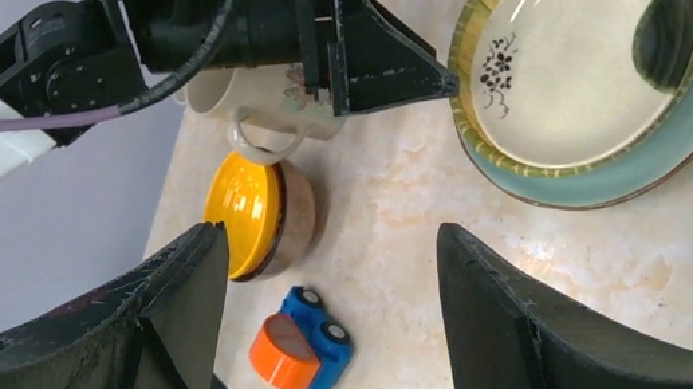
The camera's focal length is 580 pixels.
Measuring the gap starting at the beige mug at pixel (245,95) and ending at the gripper, which direction would the ruler point, from the camera's view, left or right?
(A) left (B) right
B
Are both of these false from the camera's view: 'the beige mug is left of the gripper' and 'the gripper is right of the beige mug'?
(A) yes (B) no
B
